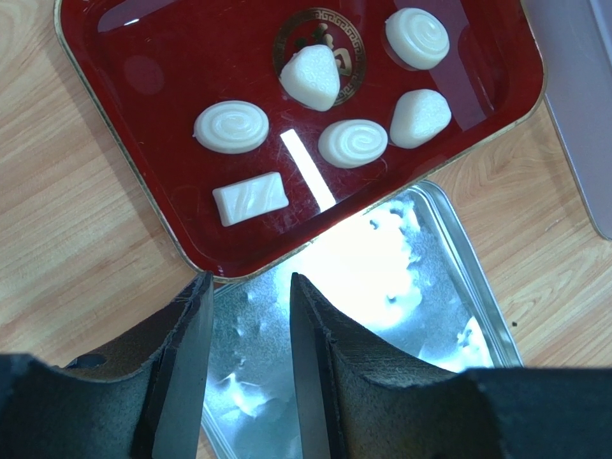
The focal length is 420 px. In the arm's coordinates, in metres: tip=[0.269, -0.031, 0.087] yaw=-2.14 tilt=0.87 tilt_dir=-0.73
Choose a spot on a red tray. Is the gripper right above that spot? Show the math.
Red tray: pixel (169, 56)
Where the gripper would land: (228, 266)
Offset right in the picture: about -0.030 m
Offset up in the picture: about 0.109 m
Picture right, in the arm's axes = (cos(yaw), sin(yaw)) = (cos(-2.14), sin(-2.14)) = (-0.539, -0.842)
Picture up, in the arm's axes = (-sin(yaw), cos(yaw)) = (0.842, -0.539)
Move = offset right * picture right + offset up * picture up = -0.030 * (-0.539, -0.842) + 0.109 * (0.842, -0.539) = (0.108, -0.033) m
Target = tip + move = (0.269, -0.031) + (0.108, -0.033) = (0.377, -0.064) m
Distance to move = sqrt(0.108^2 + (-0.033)^2) = 0.113 m
Lined up (within 0.02 m)? 0.113 >= 0.02, so no
